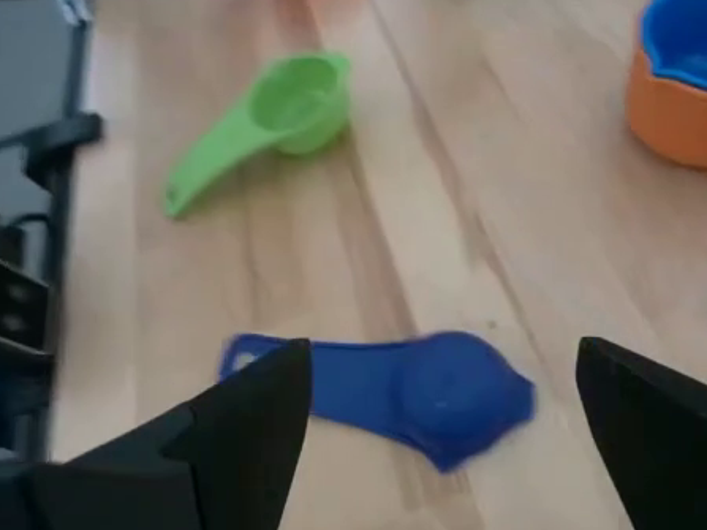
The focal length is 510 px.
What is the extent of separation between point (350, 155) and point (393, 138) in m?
0.027

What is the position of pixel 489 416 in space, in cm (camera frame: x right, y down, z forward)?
(5.3, 5.9, 19.5)

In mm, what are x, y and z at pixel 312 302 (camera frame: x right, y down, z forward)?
(-20, 19, 256)

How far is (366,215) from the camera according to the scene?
0.899ft

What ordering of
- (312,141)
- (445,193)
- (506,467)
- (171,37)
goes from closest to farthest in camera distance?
(506,467), (445,193), (312,141), (171,37)

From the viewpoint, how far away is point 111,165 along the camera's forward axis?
349 mm

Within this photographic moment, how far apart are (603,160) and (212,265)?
0.700ft

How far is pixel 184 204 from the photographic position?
1.015ft

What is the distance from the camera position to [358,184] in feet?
0.938

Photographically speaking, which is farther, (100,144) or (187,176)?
(100,144)

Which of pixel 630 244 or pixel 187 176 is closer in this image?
pixel 630 244

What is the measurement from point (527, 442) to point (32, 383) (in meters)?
0.244

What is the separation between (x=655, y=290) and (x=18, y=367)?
30.4cm

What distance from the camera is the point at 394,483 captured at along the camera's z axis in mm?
204

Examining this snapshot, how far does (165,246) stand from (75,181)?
0.333 ft

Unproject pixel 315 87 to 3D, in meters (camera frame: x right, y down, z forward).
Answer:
(-0.022, -0.105, 0.305)

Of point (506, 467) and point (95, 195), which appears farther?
point (95, 195)

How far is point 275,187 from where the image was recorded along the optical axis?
30.1cm

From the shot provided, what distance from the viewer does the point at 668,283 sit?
213 mm

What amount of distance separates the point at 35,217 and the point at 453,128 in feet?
0.878

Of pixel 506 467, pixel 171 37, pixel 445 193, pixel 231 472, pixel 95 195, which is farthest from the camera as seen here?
pixel 171 37

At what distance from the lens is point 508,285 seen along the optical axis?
9.17 inches

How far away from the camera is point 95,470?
0.044 m
